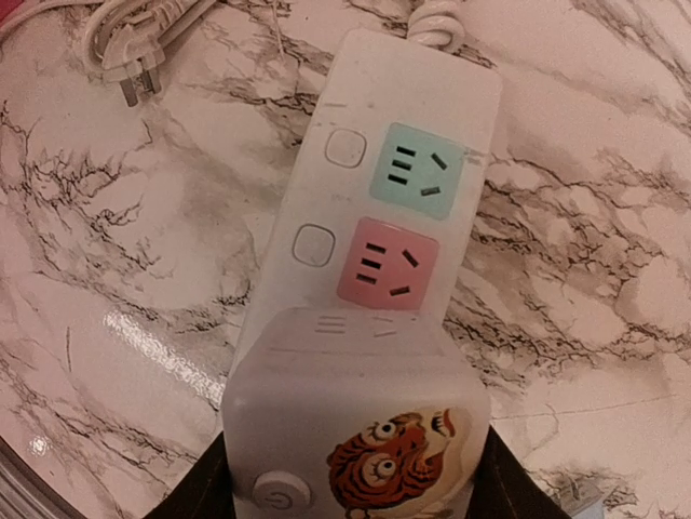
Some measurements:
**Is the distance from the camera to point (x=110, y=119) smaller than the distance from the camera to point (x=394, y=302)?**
no

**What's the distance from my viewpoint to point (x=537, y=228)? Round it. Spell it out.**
seventeen centimetres

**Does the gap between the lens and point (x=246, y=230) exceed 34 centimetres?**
no

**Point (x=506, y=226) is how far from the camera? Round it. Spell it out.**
eighteen centimetres

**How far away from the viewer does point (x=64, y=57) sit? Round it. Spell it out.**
nineteen centimetres

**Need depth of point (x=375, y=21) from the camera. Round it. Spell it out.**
eighteen centimetres

